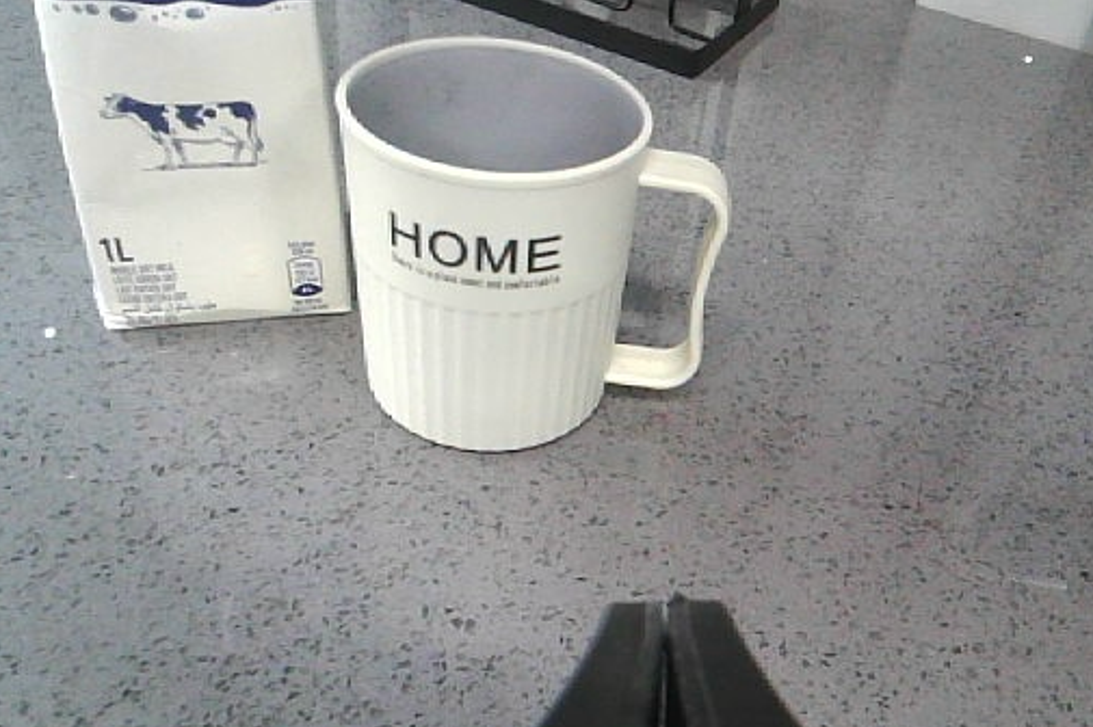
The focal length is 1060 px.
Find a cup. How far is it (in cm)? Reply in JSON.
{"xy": [498, 156], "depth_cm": 33.2}
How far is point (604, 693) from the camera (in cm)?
9.1
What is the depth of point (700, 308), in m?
0.320
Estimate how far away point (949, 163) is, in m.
0.508
